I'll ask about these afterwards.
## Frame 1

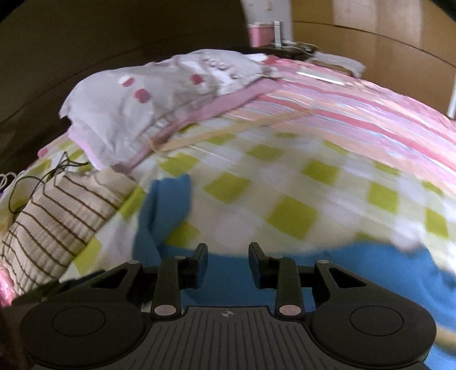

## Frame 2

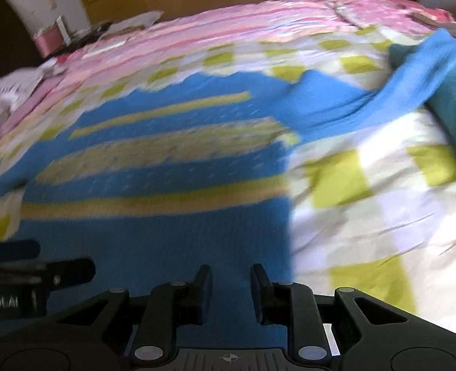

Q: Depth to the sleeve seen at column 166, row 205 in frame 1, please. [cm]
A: 28.8 cm.
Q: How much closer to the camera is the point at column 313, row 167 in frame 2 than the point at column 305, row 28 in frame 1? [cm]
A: 127.3 cm.
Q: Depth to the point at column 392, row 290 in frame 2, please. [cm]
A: 15.5 cm.
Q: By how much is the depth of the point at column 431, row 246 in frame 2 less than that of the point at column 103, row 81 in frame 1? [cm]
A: 23.5 cm.
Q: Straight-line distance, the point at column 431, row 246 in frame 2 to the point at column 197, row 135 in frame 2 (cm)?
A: 25.5 cm.
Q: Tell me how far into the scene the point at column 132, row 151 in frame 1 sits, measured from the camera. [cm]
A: 39.1 cm.
